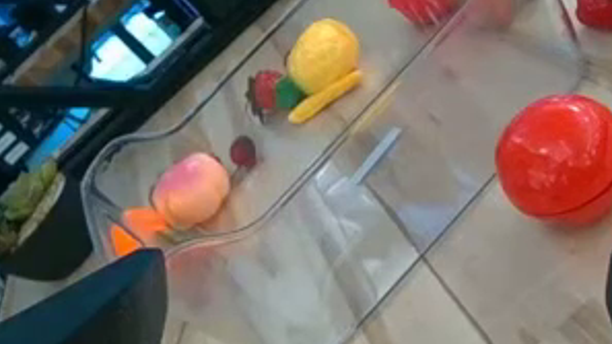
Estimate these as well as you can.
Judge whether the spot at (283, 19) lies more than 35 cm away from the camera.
Yes.
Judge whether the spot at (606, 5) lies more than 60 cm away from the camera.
No.
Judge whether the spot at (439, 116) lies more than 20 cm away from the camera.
Yes.
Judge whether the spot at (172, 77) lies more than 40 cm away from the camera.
Yes.
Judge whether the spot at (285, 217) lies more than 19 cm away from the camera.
Yes.
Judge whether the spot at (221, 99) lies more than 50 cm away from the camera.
Yes.
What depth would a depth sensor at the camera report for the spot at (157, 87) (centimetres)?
76.8 cm.
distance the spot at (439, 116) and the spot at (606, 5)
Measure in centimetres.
11.0 cm.
